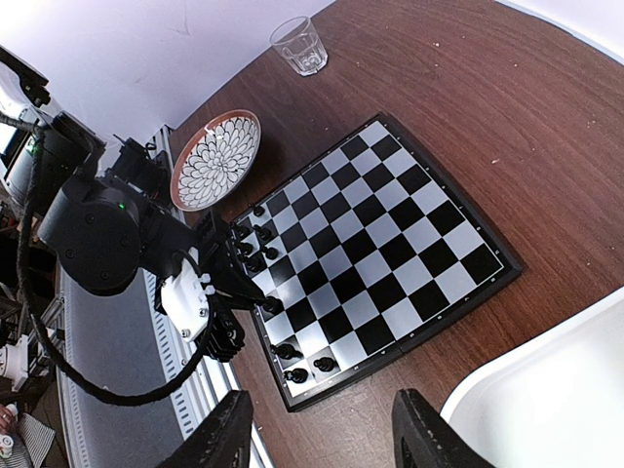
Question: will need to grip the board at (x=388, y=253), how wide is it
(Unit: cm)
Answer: Maybe 28.2 cm.

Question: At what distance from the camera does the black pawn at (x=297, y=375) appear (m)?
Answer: Close to 0.329 m.

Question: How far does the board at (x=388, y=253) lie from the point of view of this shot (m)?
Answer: It's 0.344 m away.

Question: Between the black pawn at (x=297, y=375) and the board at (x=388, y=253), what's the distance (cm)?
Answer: Best guess: 16.2 cm.

